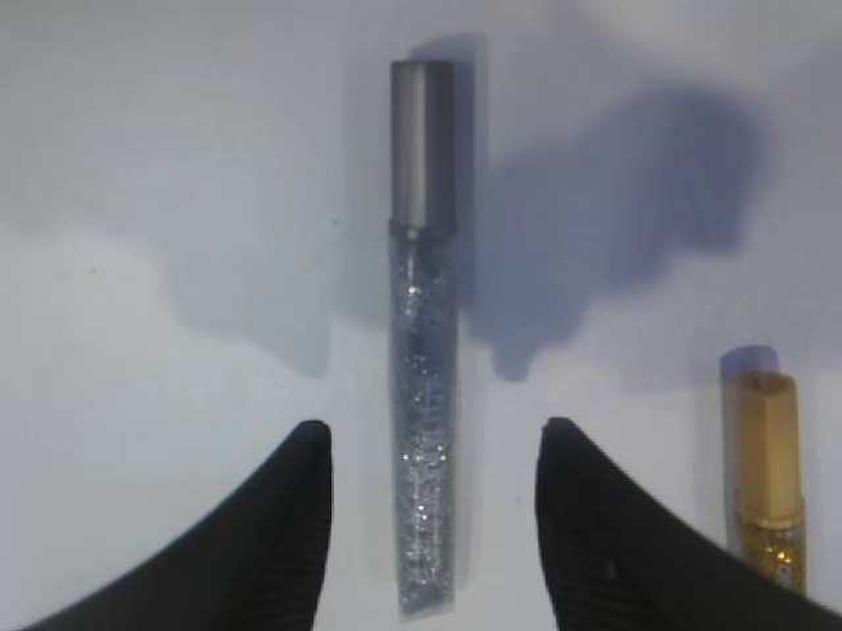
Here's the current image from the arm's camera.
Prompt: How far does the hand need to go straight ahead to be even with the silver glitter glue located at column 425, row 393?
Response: 2.5 centimeters

